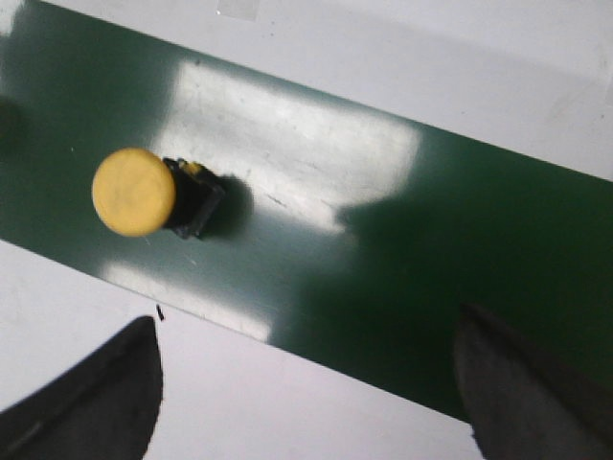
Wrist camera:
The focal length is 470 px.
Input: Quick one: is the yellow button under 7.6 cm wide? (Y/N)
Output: Y
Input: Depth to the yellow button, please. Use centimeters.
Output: 21 cm
